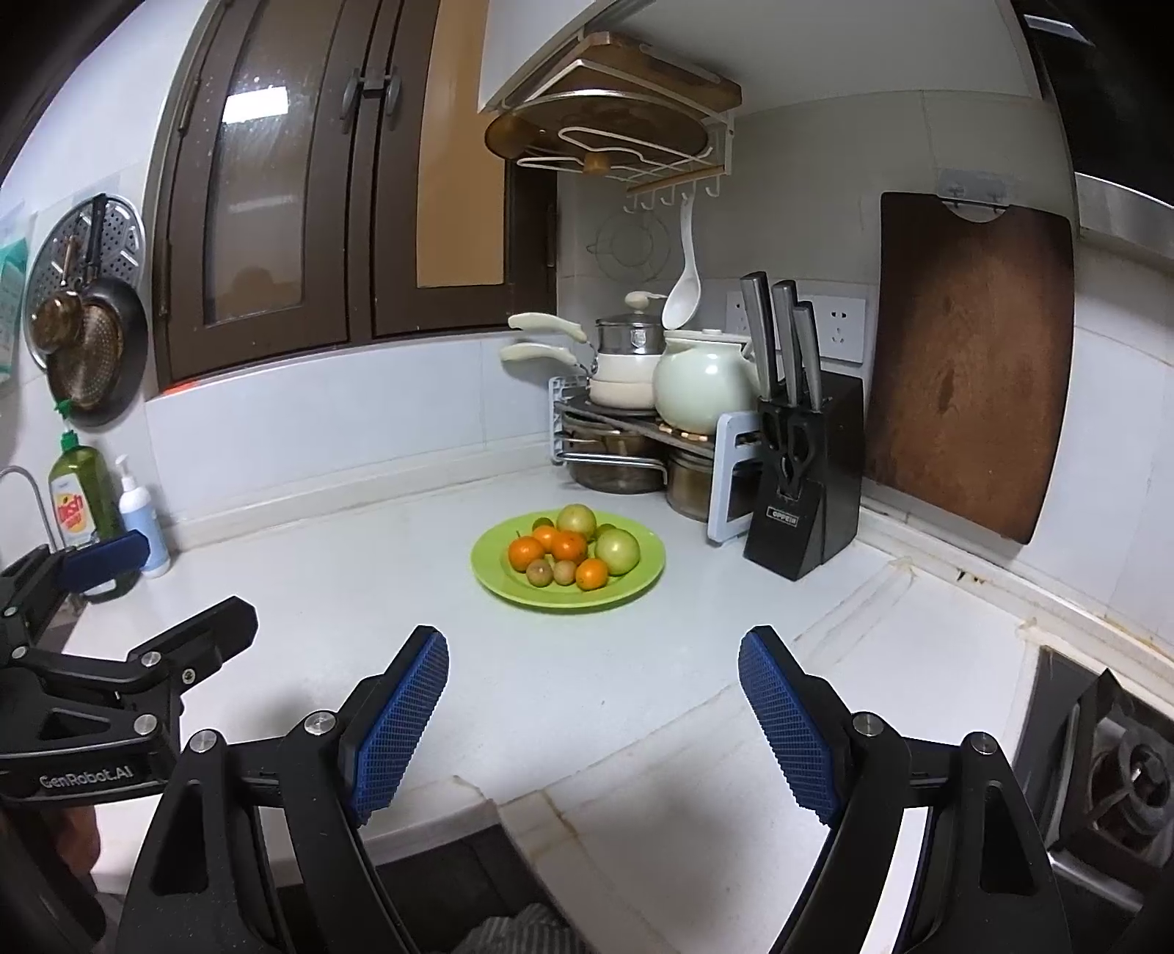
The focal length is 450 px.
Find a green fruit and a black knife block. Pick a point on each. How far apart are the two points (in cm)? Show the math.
Green fruit: pixel (617, 548), depth ≈ 48.0 cm
Black knife block: pixel (797, 531), depth ≈ 46.9 cm
Gap in the image plane ≈ 20.2 cm
Depth gap = 48.0 - 46.9 = 1.1 cm
Straight-line distance = √(gap in the image plane² + depth gap²) = √(20.2² + 1.1²) = 20.2 cm
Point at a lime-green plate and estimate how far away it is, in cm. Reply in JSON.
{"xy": [495, 574], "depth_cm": 47.3}
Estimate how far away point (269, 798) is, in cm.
5.5
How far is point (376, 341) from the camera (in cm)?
67.2
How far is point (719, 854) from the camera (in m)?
0.202
